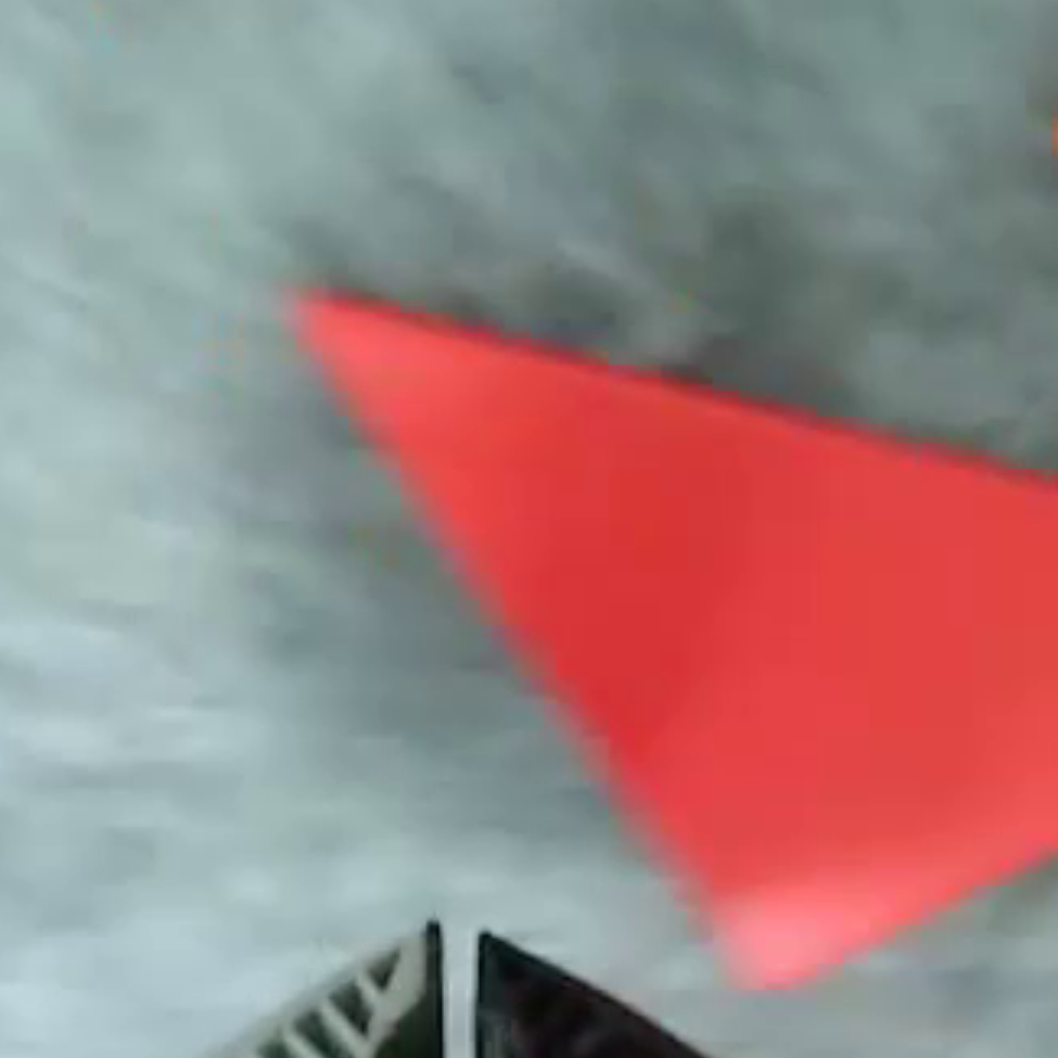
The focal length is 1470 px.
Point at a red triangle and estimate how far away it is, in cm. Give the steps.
Location: (874, 672)
Edges: (773, 984), (907, 447)
Span in the image = sqrt((907 - 773)**2 + (984 - 447)**2) = 553 px
Actual span ~ 5.2 cm
Depth = focal length * actual span / span in the image = 1470 * 5.2 / 553 = 13.8 cm
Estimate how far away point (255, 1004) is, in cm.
15.1
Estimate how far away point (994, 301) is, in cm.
11.9
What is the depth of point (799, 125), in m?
0.12
